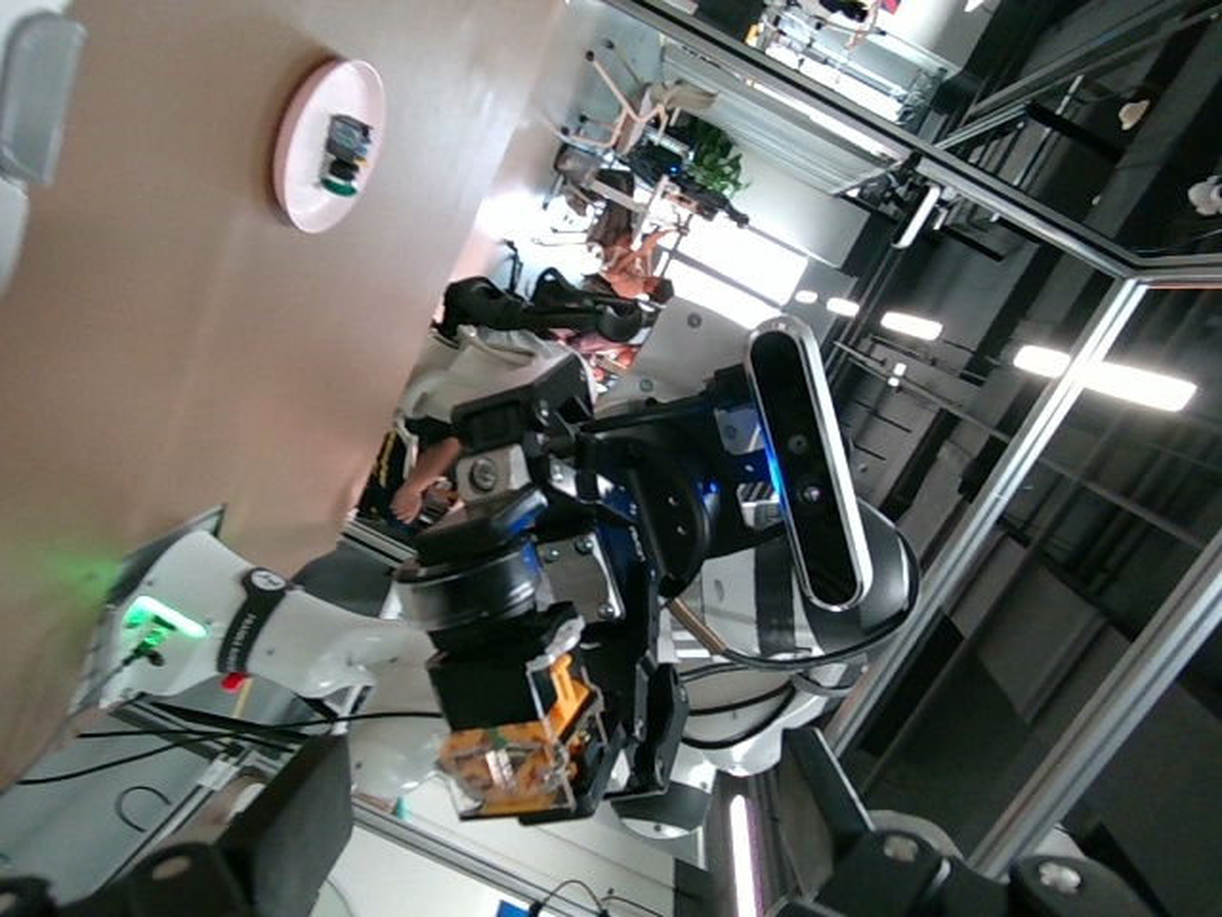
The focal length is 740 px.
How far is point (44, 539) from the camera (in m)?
0.644
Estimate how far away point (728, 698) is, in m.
0.617
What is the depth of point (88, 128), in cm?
48.2
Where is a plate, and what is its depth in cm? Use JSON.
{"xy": [346, 86], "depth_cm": 71.4}
